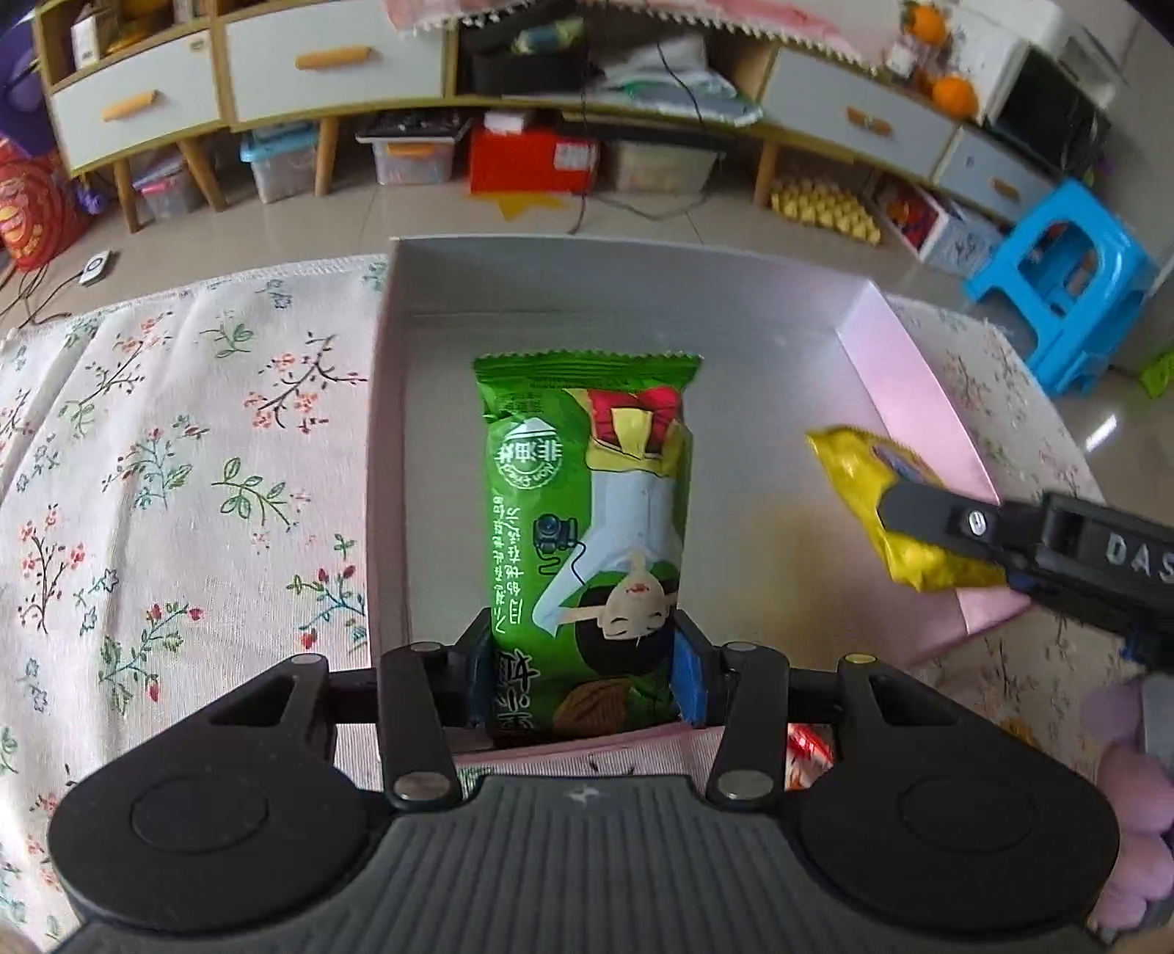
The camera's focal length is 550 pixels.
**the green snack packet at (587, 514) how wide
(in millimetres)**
~42 mm

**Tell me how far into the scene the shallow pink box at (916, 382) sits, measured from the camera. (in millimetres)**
~232 mm

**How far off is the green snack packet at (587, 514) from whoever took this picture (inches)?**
~4.3 in

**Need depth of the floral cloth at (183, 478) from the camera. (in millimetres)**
~177 mm

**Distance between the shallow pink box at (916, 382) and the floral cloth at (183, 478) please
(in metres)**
~0.336 m

